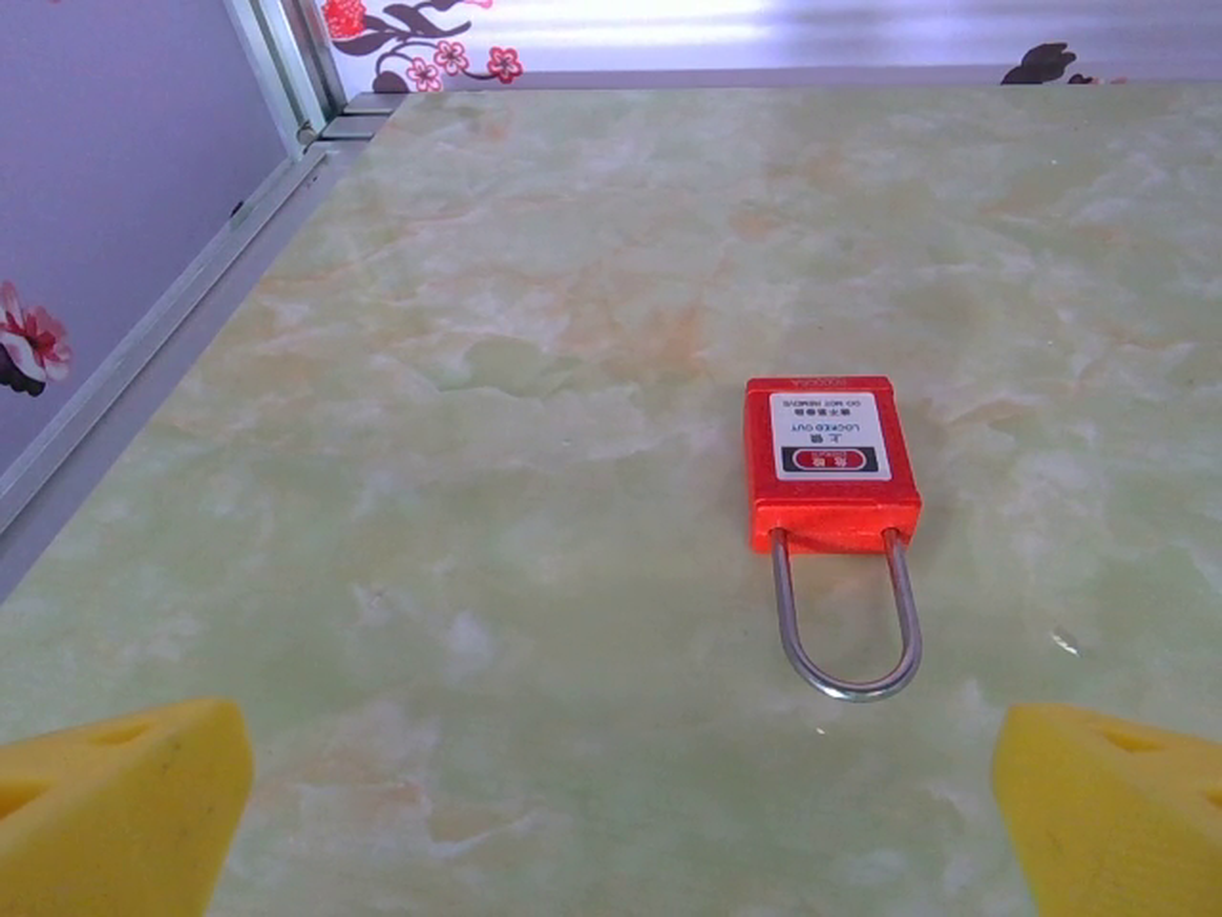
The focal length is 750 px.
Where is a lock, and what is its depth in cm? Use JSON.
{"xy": [829, 472], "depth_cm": 18.1}
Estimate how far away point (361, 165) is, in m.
0.353
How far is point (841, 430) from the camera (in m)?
0.190
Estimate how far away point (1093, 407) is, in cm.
21.3
